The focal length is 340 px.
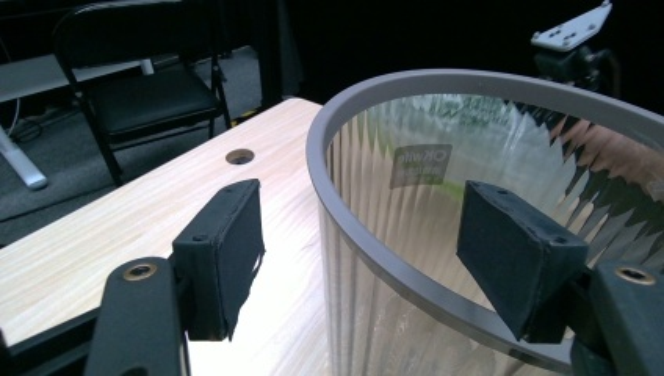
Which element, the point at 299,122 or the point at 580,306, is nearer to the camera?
the point at 580,306

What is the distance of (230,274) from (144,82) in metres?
1.499

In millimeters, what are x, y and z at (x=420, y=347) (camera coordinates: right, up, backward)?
(31, -56, -120)

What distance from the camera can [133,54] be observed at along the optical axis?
99.9 centimetres

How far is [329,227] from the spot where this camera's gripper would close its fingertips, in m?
0.031

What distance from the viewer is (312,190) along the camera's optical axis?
536mm

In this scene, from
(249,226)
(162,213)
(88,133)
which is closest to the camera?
(249,226)

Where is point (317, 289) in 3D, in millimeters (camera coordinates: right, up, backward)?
(-17, -117, -395)

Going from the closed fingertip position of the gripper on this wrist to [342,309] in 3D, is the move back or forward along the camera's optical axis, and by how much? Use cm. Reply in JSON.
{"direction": "forward", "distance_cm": 4.4}

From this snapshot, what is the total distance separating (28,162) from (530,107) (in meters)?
1.999

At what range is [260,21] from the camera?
158.2 cm

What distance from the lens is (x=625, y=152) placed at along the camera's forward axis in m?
0.200

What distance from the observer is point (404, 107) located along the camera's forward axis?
0.236m

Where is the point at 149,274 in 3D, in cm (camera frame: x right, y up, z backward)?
(-3.5, -1.7, -6.5)

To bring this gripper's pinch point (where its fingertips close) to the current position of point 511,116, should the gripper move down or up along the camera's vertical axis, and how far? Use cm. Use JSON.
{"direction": "up", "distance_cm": 5.8}

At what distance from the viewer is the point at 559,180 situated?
0.756 ft

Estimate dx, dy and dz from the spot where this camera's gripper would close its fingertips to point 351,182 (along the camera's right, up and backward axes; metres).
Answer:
(0.003, 0.011, -0.107)

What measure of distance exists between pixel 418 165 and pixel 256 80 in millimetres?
2321

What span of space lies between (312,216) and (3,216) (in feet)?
4.950

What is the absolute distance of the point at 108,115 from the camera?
1.118m

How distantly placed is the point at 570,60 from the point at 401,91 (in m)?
0.241

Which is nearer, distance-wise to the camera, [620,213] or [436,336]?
[436,336]

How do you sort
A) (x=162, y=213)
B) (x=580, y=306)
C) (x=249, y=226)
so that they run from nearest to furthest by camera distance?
(x=580, y=306)
(x=249, y=226)
(x=162, y=213)

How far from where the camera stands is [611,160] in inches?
8.14

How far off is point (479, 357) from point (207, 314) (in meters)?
0.084

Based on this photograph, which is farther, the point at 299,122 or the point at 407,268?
the point at 299,122

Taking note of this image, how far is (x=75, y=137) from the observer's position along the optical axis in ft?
5.839
